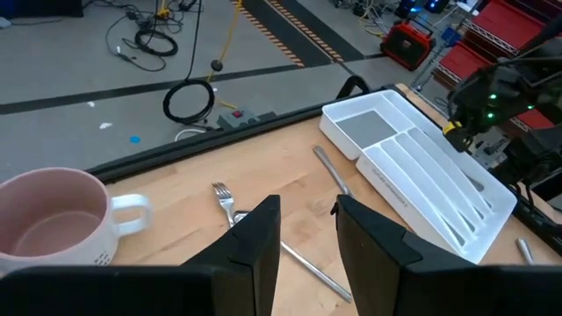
Horizontally in the photo, is the path from the fork at column 221, row 190 to the pink-and-white mug at column 61, row 229 to the right or to the left?
A. right
B. left
B
Does a forward move of 37cm take the gripper's fingertips past the pink-and-white mug at column 61, row 229?
A. Yes
B. No
A
